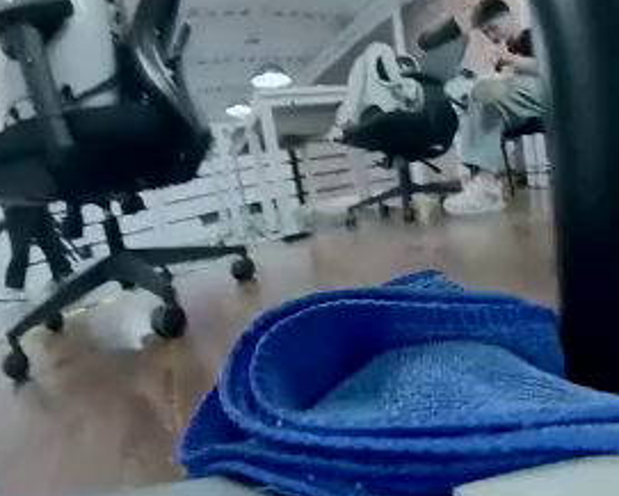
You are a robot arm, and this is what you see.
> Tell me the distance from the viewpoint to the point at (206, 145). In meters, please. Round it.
~0.87 m
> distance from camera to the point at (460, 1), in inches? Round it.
~110 in
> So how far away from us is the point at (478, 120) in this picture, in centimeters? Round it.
~121 cm
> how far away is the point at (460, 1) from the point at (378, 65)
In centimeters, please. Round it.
~231 cm
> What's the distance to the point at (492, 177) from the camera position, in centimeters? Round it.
~125 cm
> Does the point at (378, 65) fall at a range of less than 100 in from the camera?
yep
